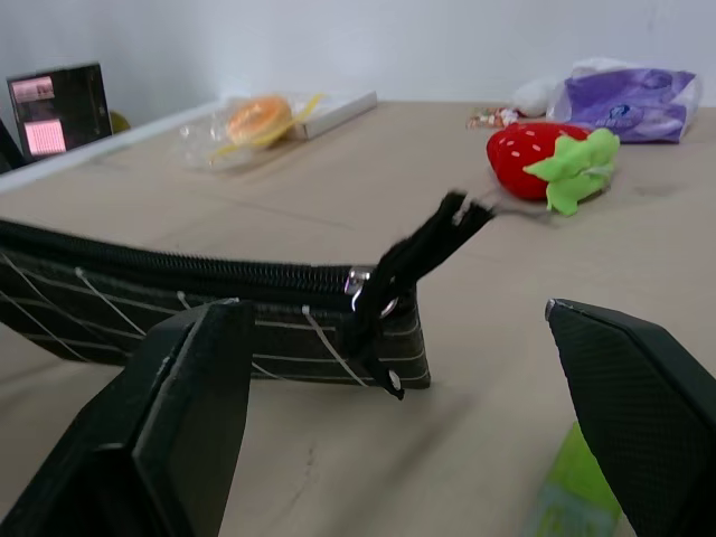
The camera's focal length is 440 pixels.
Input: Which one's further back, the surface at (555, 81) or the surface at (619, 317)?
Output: The surface at (555, 81).
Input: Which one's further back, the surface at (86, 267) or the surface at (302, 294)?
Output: The surface at (86, 267).
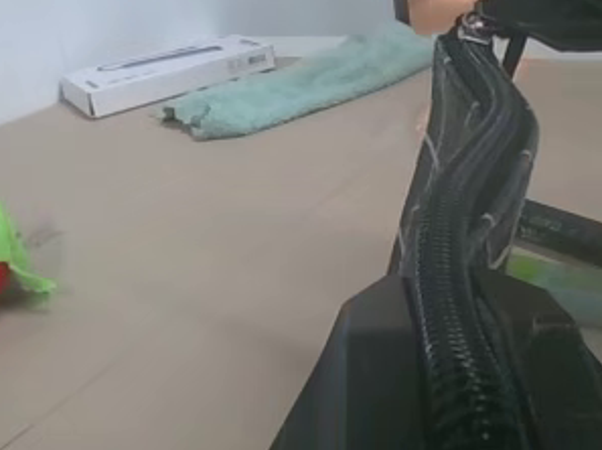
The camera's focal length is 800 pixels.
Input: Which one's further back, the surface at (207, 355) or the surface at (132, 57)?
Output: The surface at (132, 57).
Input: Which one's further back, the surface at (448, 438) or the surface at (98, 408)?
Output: The surface at (98, 408).
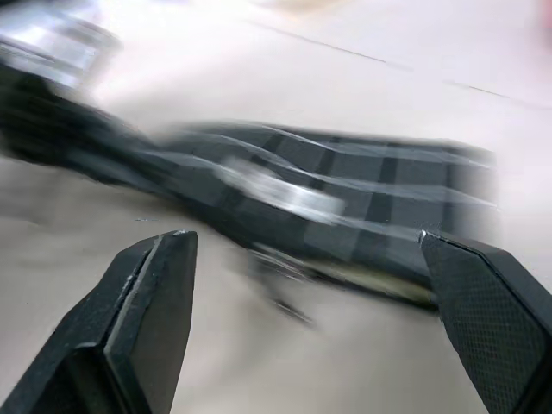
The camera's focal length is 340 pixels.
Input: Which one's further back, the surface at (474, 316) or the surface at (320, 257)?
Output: The surface at (320, 257).
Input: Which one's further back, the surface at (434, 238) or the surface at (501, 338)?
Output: The surface at (434, 238).
